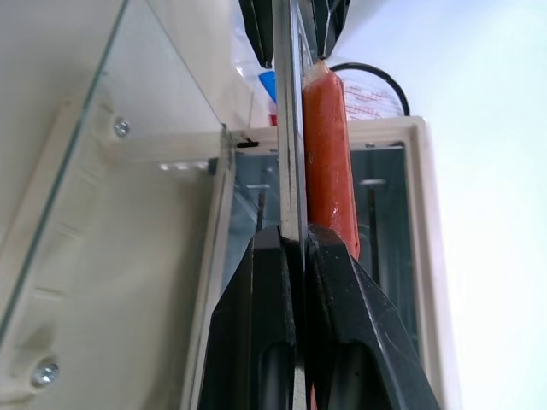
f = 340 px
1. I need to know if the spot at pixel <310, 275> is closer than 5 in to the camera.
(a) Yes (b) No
(a)
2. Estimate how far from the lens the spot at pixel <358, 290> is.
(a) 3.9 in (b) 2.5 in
(b)
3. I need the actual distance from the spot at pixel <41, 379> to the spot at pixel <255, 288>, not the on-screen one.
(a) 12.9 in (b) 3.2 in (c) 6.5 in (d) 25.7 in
(c)
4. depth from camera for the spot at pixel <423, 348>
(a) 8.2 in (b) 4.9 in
(a)
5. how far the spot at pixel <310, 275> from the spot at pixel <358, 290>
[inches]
0.5 in
